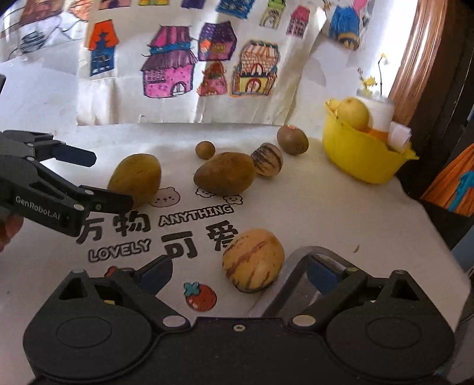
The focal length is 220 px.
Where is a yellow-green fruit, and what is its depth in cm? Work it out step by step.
Location: (252, 259)
Opposite edges: (230, 280), (277, 238)
Size in pixels = sqrt((277 - 230)**2 + (280 - 238)**2) = 63 px
Actual size ~ 5.1 cm
Distance from the camera = focal length * actual size / size in pixels = 220 * 5.1 / 63 = 17.8 cm
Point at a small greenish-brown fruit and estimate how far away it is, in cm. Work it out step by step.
Location: (229, 173)
Opposite edges: (194, 174), (255, 174)
Size in pixels = 255 - 194 = 61 px
Actual size ~ 7.3 cm
Distance from the camera = focal length * actual size / size in pixels = 220 * 7.3 / 61 = 26.3 cm
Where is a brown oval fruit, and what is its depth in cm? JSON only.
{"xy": [292, 139], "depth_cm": 36.8}
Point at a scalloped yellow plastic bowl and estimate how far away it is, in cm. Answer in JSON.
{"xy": [366, 158], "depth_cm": 32.4}
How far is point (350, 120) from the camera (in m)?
0.302
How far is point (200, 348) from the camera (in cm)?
4.5
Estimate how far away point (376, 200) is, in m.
0.344
